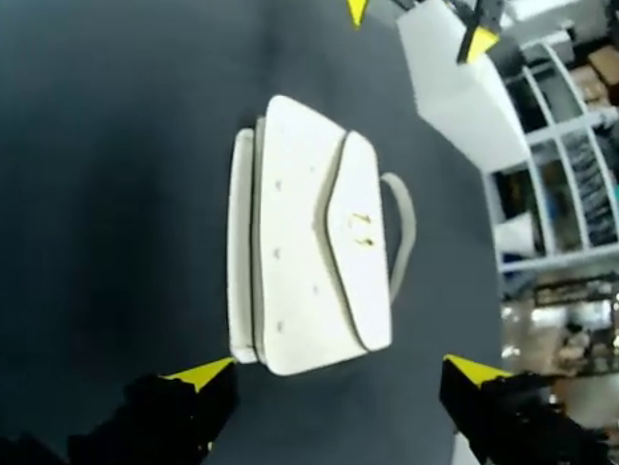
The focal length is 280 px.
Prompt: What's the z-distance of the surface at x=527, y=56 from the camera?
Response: 2.096 m.

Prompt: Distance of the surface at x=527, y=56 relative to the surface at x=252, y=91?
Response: 3.737 m.

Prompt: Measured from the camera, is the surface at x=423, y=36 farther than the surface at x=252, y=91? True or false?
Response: True.

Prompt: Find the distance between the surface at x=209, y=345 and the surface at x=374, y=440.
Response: 0.217 m.

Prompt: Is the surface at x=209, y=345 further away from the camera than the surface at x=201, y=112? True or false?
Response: False.

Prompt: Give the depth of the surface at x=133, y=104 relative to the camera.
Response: 0.189 m.

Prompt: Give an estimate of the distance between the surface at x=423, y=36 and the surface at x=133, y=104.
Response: 0.587 m.

